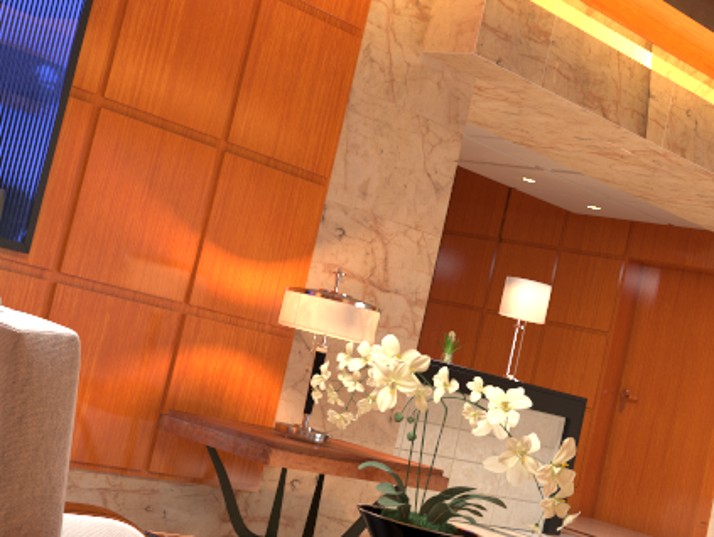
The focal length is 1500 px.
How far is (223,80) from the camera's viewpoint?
708 centimetres

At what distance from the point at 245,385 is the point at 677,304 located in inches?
360

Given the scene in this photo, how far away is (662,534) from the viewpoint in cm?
1544

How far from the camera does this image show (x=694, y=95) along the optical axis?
9742mm

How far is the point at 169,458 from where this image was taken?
23.5 feet

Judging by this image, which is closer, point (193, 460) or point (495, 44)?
point (193, 460)

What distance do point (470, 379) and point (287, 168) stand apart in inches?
172

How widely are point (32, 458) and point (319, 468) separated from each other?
4.23 m

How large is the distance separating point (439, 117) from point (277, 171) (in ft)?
4.42

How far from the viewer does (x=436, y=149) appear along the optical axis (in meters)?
8.42

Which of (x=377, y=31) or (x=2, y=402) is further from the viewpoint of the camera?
(x=377, y=31)

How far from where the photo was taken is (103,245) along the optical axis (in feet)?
21.9

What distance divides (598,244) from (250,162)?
9295mm

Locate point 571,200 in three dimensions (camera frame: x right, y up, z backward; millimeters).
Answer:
(2011, 656, -14345)

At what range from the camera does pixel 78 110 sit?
21.2ft

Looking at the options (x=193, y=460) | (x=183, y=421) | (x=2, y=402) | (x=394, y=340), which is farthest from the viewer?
(x=193, y=460)

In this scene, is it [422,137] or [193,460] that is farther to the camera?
[422,137]

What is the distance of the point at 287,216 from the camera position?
753 centimetres

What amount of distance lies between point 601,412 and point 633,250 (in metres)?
1.70

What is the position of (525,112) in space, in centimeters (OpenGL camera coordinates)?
(104, 97, -931)

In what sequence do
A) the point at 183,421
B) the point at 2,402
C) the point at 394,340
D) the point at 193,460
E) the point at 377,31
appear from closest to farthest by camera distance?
the point at 2,402
the point at 394,340
the point at 183,421
the point at 193,460
the point at 377,31

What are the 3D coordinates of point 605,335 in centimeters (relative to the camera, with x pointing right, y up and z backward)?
(254, -67, -1585)

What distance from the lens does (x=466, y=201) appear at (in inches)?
680
